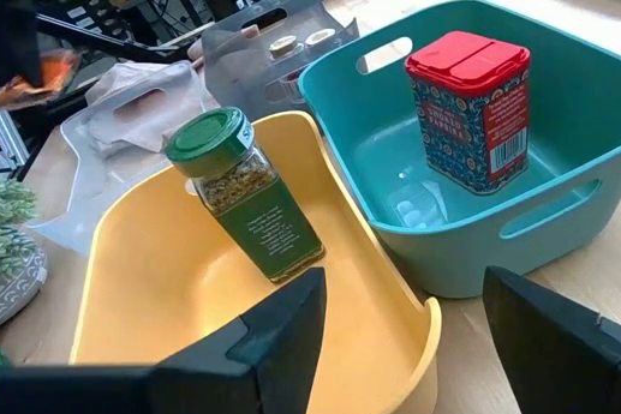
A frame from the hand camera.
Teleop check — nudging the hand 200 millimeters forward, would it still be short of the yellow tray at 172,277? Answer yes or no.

No

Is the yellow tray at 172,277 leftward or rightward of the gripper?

left

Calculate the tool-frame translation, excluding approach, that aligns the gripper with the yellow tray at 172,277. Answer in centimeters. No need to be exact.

15 left, 8 down

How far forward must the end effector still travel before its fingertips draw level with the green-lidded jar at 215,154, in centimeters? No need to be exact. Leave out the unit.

9

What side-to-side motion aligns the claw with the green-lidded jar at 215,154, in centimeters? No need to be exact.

9 left

